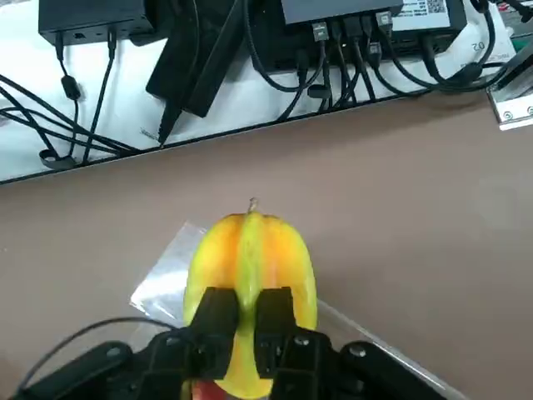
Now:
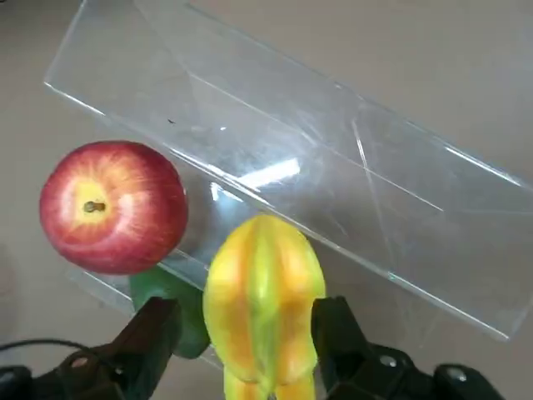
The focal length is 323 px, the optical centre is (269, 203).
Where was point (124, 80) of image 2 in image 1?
[166, 242]
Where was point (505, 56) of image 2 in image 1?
[481, 251]
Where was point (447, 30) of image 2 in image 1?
[435, 226]
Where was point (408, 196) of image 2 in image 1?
[406, 367]
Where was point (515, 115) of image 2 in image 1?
[493, 301]
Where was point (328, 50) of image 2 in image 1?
[339, 233]
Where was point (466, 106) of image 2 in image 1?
[453, 290]
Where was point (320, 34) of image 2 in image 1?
[333, 220]
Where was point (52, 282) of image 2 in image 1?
out of view
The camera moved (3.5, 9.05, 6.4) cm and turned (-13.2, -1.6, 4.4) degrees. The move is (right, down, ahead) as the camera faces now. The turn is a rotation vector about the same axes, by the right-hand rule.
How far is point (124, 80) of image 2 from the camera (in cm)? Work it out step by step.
In image 1: (166, 242)
Lens distortion: small
Corrected for the turn = (166, 242) rotated by (13.2, 1.6, -4.4) degrees = (177, 175)
Parallax in y = 175 - 80 = 95 px
Pixels from centre = 175 - 203 = -28 px
Depth = (focal length × move down - pixels from centre × move ahead) / parallax = (323 × 9.05 - (-28) × 6.4) / 95 = (2923.15 - (-179.2)) / 95 = 3102.35 / 95 = 32.7 cm
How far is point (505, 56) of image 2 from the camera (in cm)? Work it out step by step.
In image 1: (481, 251)
Lens distortion: small
Corrected for the turn = (481, 251) rotated by (13.2, 1.6, -4.4) degrees = (494, 159)
Parallax in y = 159 - 56 = 103 px
Pixels from centre = 159 - 203 = -44 px
Depth = (focal length × move down - pixels from centre × move ahead) / parallax = (323 × 9.05 - (-44) × 6.4) / 103 = (2923.15 - (-281.6)) / 103 = 3204.75 / 103 = 31.1 cm
